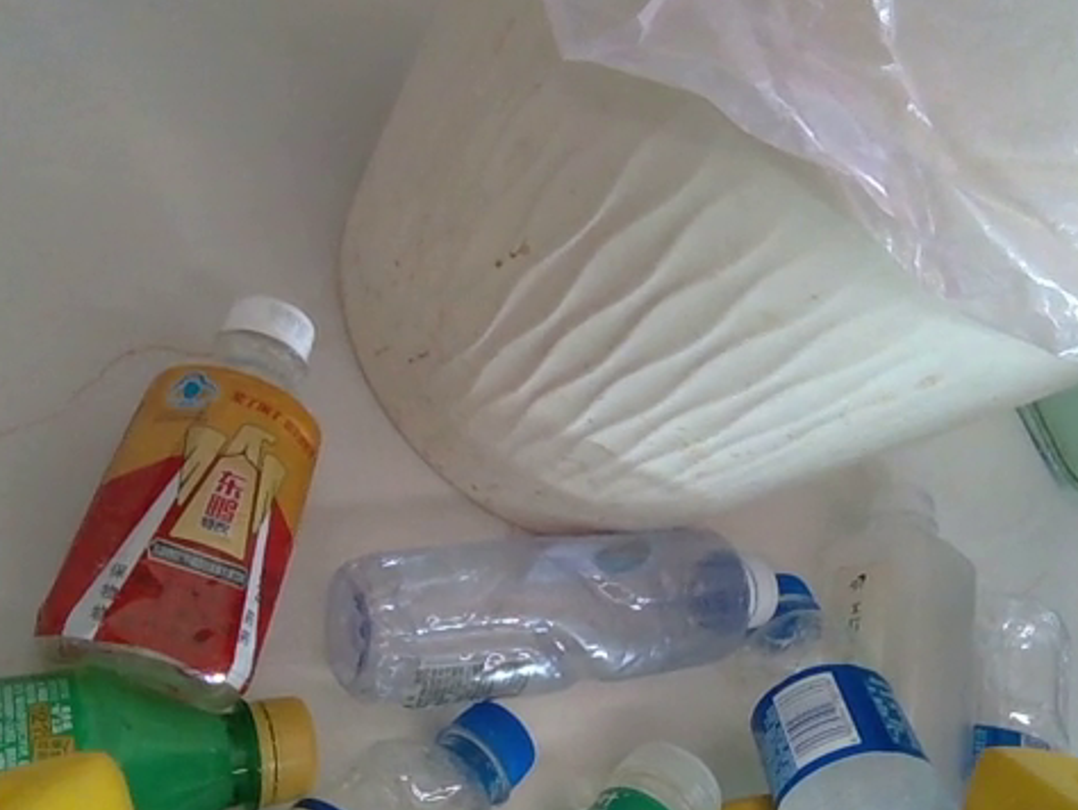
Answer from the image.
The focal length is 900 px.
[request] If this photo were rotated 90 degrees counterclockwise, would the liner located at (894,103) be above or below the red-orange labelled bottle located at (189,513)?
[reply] Above.
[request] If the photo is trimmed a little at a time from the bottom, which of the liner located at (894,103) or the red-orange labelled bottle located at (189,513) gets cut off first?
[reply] The red-orange labelled bottle.
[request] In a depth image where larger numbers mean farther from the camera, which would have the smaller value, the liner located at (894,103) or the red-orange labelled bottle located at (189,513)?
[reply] The liner.
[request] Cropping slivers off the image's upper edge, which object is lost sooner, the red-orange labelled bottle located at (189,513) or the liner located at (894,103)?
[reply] The liner.
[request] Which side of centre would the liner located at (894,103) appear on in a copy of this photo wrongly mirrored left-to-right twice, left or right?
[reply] Right.
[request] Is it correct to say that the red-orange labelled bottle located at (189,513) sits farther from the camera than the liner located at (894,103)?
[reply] Yes.
